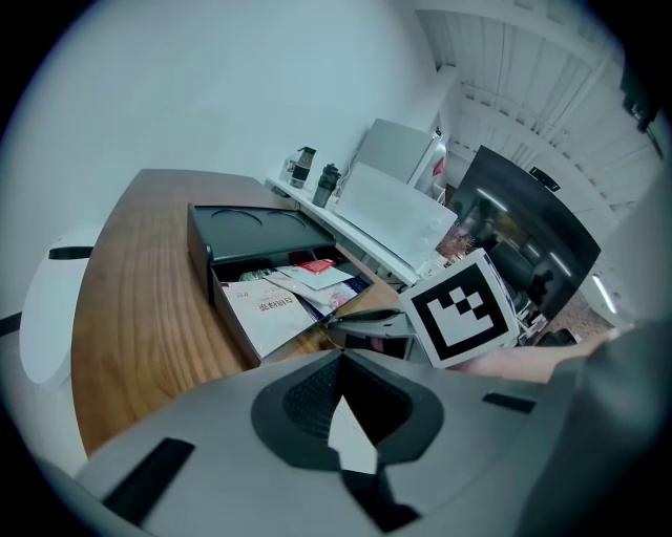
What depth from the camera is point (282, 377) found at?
6.7cm

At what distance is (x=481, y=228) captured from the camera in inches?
33.65

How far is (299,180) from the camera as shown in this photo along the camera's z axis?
85.2cm

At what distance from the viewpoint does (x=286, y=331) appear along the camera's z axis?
15.7 centimetres

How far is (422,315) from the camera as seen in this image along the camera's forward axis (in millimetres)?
104

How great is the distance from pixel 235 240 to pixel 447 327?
0.241 meters

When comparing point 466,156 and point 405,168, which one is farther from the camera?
point 466,156

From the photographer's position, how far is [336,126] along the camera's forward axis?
0.865 meters

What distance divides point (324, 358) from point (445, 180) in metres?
5.193

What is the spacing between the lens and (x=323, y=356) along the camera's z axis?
9.5 centimetres

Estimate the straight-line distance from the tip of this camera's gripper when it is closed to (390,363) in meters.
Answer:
0.035

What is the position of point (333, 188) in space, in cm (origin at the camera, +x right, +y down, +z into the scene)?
(-2.6, -37.9, 67.0)

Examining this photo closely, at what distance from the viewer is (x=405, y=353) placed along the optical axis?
12.1 cm

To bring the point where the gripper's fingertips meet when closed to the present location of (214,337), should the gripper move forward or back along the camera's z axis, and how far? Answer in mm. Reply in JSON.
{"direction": "forward", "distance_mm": 37}

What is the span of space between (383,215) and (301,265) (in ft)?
1.434

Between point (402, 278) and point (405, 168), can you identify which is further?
point (405, 168)

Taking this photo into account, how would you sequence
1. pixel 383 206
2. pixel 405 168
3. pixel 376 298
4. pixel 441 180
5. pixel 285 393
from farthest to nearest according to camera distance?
pixel 441 180 → pixel 405 168 → pixel 383 206 → pixel 376 298 → pixel 285 393

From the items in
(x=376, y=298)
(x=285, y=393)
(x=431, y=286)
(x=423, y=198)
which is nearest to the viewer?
(x=285, y=393)

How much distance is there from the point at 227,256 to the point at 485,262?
0.233 metres

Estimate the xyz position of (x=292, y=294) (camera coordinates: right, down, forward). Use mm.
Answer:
(-62, 30, 207)

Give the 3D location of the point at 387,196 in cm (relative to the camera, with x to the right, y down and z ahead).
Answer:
(18.3, -28.2, 54.8)

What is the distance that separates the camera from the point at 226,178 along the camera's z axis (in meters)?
0.582

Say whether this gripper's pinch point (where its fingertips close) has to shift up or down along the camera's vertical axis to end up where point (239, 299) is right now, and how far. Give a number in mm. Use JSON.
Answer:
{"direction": "up", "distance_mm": 22}

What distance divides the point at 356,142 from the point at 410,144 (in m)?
0.438

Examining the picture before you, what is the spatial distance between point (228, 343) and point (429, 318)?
0.202m

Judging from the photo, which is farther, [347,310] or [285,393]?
[347,310]

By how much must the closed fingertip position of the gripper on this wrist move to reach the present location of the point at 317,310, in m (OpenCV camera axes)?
(-0.036, -0.002, 0.092)
